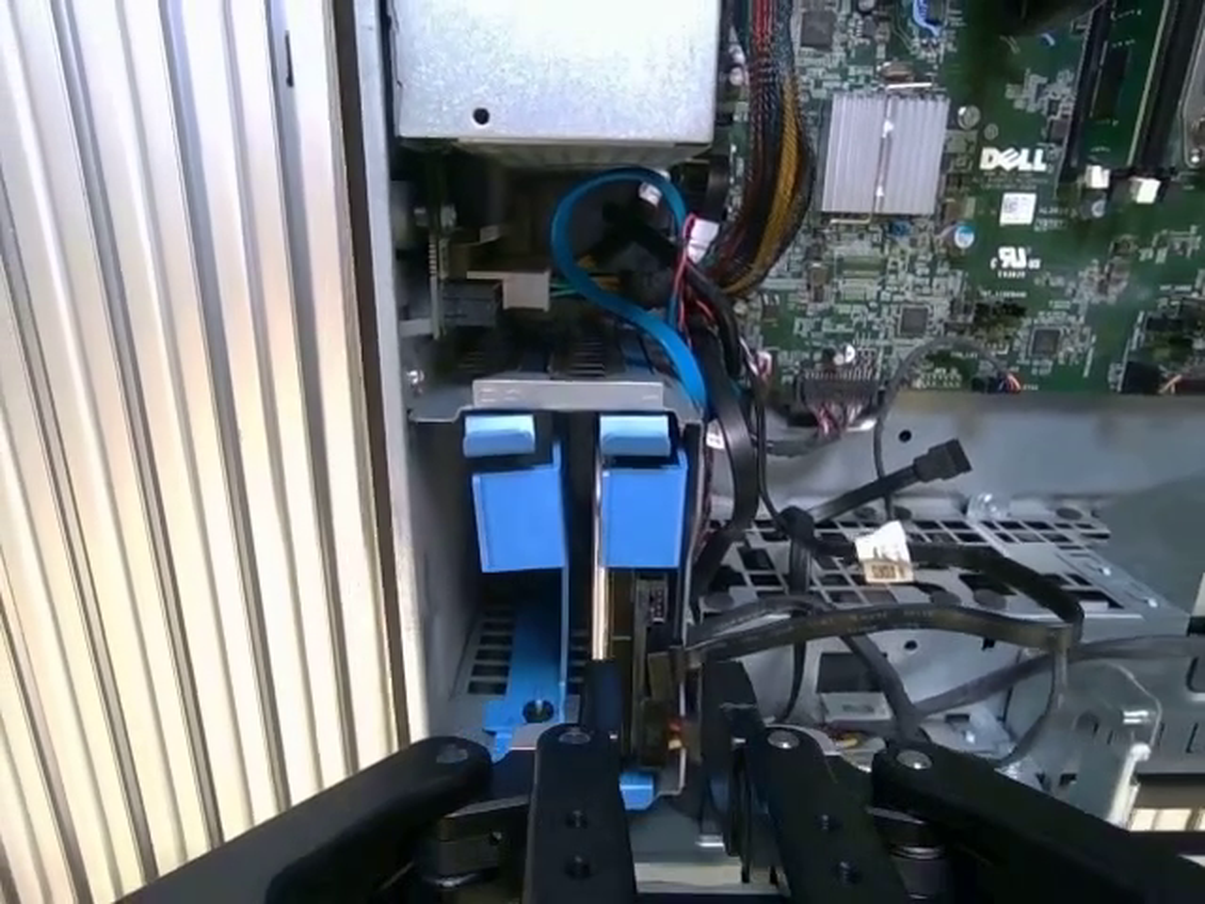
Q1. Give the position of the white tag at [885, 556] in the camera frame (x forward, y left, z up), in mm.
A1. (200, -76, -26)

